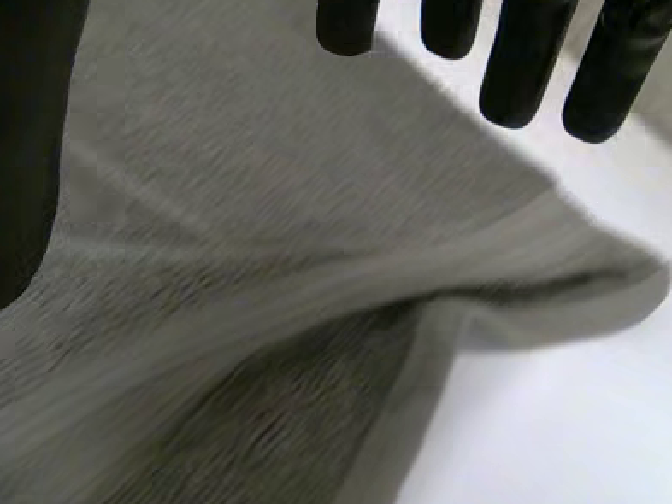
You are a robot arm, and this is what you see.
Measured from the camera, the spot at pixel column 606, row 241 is 16.5 inches away.
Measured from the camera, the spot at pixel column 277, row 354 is 9.2 inches away.
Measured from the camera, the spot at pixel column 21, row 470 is 6.9 inches away.
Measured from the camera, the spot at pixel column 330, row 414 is 9.0 inches away.
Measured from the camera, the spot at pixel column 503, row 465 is 9.9 inches away.
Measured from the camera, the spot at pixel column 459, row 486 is 9.2 inches away.
